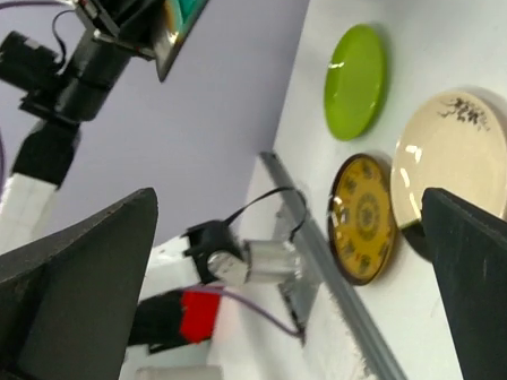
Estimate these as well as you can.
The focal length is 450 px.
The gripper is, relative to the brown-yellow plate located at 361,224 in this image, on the left.
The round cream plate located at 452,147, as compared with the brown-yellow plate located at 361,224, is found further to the right in the image.
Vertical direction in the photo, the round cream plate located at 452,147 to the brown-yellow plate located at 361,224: down.
